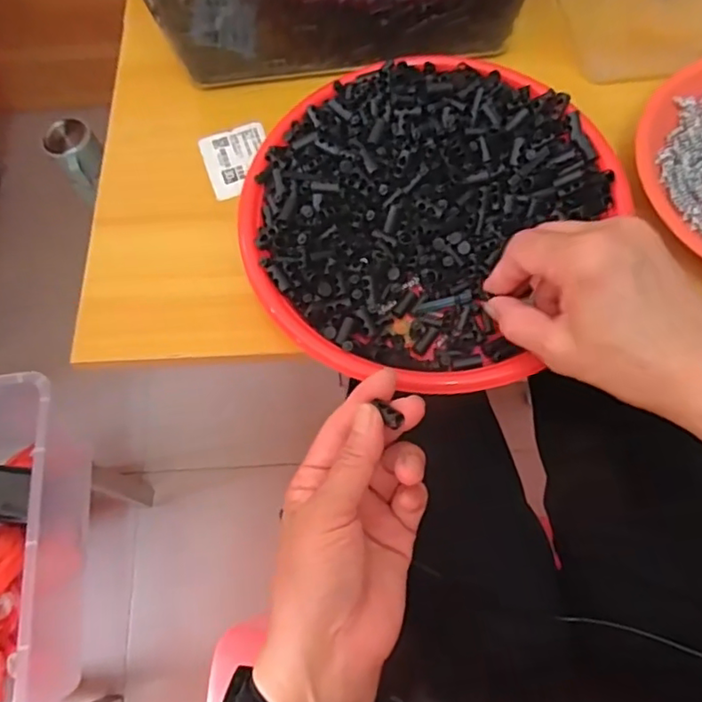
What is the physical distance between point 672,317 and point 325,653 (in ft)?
0.69

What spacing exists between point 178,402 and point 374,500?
1.898 feet

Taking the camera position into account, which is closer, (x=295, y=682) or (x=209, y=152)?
(x=295, y=682)

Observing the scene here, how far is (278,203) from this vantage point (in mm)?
384

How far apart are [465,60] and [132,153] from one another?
0.840ft

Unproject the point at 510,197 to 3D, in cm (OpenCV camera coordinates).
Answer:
(10.2, -9.8, 38.2)

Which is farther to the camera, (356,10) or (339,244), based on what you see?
(356,10)

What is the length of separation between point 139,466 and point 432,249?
0.65 metres

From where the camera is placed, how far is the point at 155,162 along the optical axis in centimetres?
46.4

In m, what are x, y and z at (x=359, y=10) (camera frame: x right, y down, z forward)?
(0.006, -0.235, 0.414)

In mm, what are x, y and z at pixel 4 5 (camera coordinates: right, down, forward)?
(-578, -576, 1001)

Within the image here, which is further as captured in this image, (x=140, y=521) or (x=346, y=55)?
(x=140, y=521)

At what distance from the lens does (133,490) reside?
0.84m

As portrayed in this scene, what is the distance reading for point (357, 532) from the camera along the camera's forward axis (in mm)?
278

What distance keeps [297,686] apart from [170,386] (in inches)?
24.61

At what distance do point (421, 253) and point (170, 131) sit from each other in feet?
0.80

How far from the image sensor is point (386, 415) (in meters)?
0.30

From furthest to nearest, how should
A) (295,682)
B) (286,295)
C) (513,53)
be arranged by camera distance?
(513,53), (286,295), (295,682)

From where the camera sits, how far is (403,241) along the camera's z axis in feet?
1.24

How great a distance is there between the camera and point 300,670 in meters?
0.26

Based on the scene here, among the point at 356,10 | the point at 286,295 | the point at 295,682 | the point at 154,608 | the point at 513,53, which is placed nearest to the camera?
the point at 295,682

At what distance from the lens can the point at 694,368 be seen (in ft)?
0.84

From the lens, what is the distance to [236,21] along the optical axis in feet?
1.35
